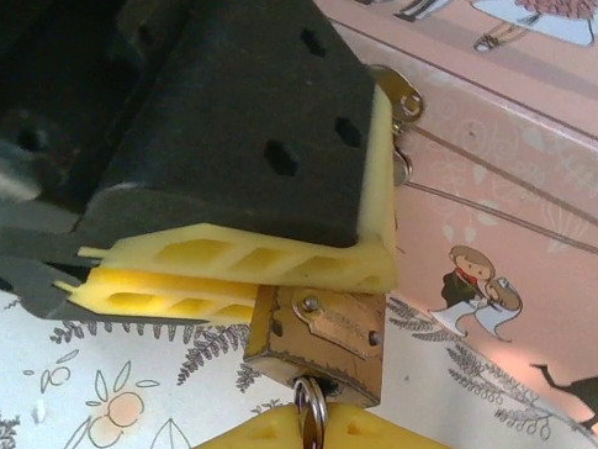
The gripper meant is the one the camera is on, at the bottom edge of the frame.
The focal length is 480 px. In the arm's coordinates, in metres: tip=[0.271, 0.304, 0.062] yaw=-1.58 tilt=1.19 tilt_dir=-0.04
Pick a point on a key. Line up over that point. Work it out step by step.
Key: pixel (308, 427)
Going straight down, the gripper lands at: (311, 432)
Gap right in the picture ≈ -0.001 m
Gap up in the picture ≈ -0.005 m
Picture right, in the arm's axes = (cos(yaw), sin(yaw)) = (cos(-1.58), sin(-1.58)) = (-0.009, -1.000)
Picture up, in the arm's axes = (-sin(yaw), cos(yaw)) = (1.000, -0.009)
Move = gap right × picture right + gap up × picture up = -0.001 × (-0.009, -1.000) + (-0.005) × (1.000, -0.009) = (-0.005, 0.001) m
Target = tip + move = (0.271, 0.304) + (-0.005, 0.001) = (0.266, 0.305) m
Length of the move = √((-0.005)² + 0.001²) = 0.005 m
Lined up to begin with (within 0.02 m)? 0.005 < 0.02, so yes
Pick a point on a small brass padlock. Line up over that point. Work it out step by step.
Small brass padlock: pixel (322, 338)
Going straight down, the gripper lands at: (311, 432)
Gap right in the picture ≈ 0.002 m
Gap up in the picture ≈ 0.011 m
Picture right, in the arm's axes = (cos(yaw), sin(yaw)) = (cos(-1.58), sin(-1.58)) = (-0.009, -1.000)
Picture up, in the arm's axes = (-sin(yaw), cos(yaw)) = (1.000, -0.009)
Move = gap right × picture right + gap up × picture up = 0.002 × (-0.009, -1.000) + 0.011 × (1.000, -0.009) = (0.011, -0.002) m
Target = tip + move = (0.271, 0.304) + (0.011, -0.002) = (0.282, 0.302) m
Length of the move = √(0.011² + (-0.002)²) = 0.011 m
Lined up to begin with (within 0.02 m)? 0.011 < 0.02, so yes
